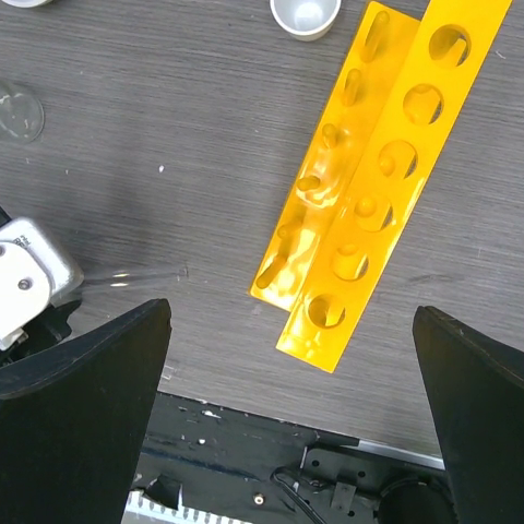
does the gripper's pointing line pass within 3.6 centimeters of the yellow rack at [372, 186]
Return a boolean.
False
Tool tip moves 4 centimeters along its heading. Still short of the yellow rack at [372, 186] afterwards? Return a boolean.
True
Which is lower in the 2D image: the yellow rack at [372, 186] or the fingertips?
The fingertips
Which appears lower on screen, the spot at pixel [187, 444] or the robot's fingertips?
The spot at pixel [187, 444]
